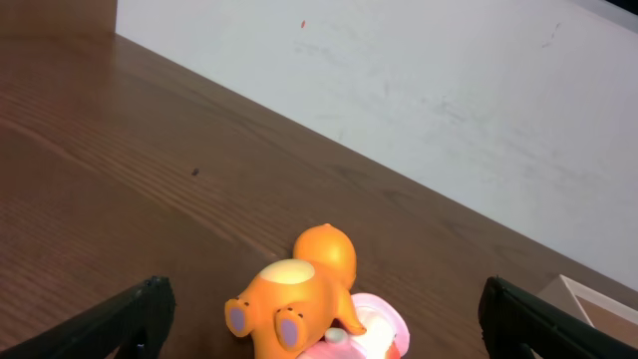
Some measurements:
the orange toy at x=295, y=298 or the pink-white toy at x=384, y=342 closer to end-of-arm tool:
the orange toy
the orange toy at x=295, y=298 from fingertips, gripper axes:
left by 1.7 cm / down by 9.1 cm / forward by 8.6 cm
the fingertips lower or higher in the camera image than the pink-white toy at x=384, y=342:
higher
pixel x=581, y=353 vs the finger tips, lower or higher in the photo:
lower
